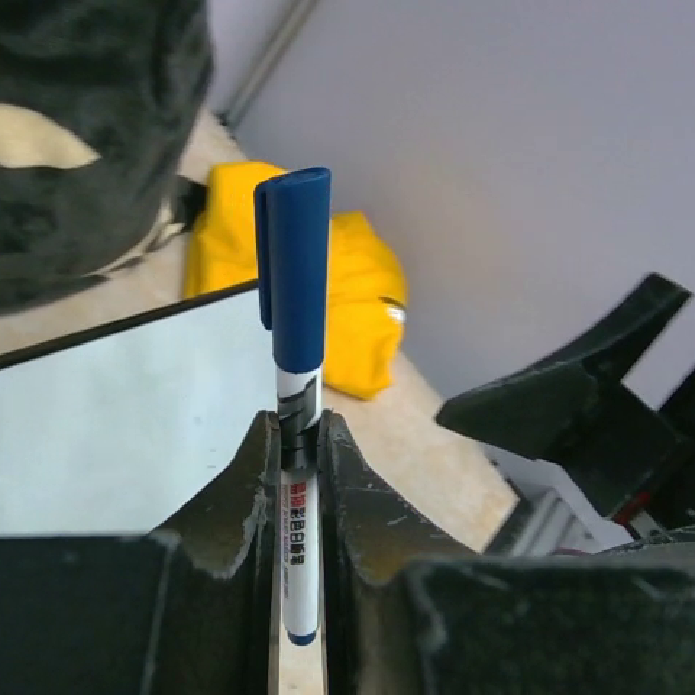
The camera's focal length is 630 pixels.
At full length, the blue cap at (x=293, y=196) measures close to 4.0 centimetres.
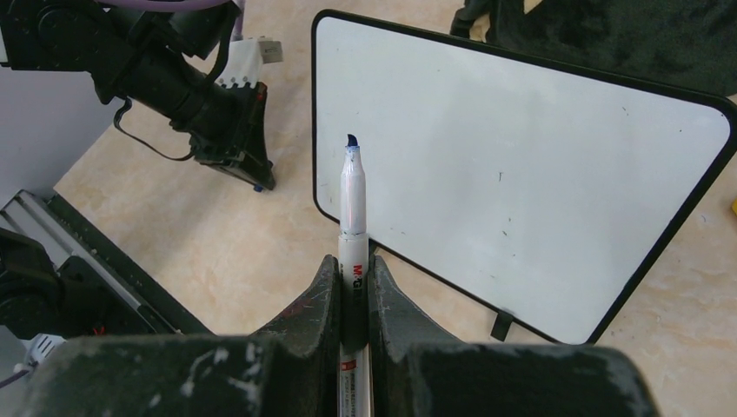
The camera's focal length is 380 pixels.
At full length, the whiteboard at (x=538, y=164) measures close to 29.8 centimetres.
